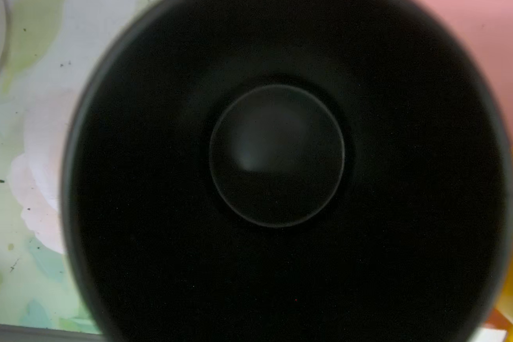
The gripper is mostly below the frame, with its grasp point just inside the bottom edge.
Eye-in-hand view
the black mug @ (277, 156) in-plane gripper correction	0.5 cm right, 3.6 cm up
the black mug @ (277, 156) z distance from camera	13.0 cm
